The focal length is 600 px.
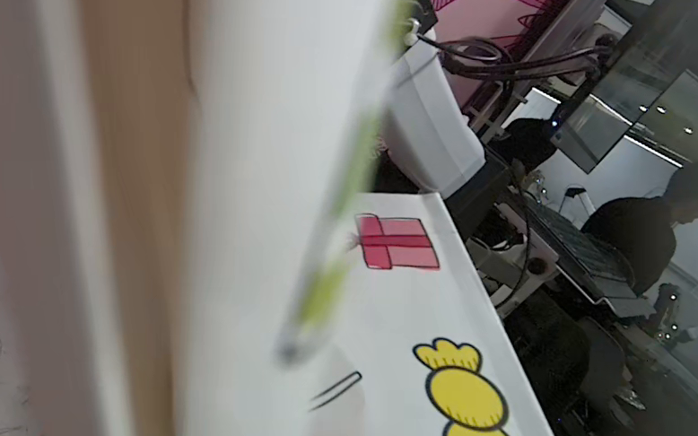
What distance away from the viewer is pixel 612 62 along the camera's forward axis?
60.7 cm

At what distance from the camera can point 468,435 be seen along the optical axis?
0.612 ft

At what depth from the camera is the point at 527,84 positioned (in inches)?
29.91

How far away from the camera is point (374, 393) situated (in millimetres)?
189

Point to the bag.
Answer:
(273, 17)

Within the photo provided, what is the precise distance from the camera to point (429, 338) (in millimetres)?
206

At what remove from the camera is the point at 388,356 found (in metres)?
0.199

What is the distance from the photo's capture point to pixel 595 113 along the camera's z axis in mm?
655
